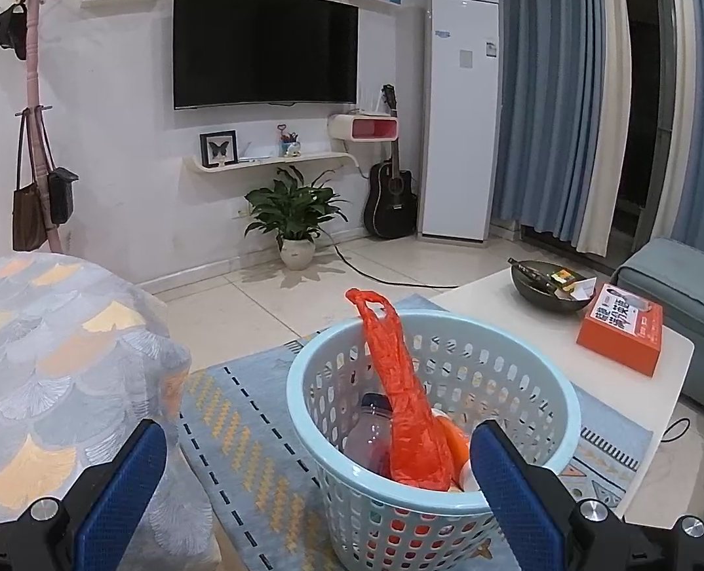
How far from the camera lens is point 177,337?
153.4 cm

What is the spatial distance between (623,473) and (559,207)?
225.7cm

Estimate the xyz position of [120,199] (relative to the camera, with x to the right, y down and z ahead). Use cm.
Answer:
(-104.3, -41.7, 160.0)

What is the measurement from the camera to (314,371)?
381 mm

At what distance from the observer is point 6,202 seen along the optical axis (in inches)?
47.89

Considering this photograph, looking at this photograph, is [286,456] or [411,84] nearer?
[286,456]

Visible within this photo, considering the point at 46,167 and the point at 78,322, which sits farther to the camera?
the point at 46,167

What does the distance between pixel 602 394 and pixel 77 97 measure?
2072mm

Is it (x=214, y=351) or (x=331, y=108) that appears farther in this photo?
(x=331, y=108)

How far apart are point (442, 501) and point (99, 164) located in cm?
184.5

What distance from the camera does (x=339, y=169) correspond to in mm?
2375

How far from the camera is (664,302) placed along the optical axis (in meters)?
1.167

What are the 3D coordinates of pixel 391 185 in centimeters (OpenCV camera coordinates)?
(26.0, -65.8, 259.5)

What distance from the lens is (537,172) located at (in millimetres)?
2442

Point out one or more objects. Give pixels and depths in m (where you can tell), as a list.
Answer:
- low white coffee table (669, 352): 0.832 m
- patterned blue rug (255, 451): 0.564 m
- dark cap (377, 401)

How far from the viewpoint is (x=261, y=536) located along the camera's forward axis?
431 millimetres

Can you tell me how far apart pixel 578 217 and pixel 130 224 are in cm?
257.9

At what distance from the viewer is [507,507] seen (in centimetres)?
8.1
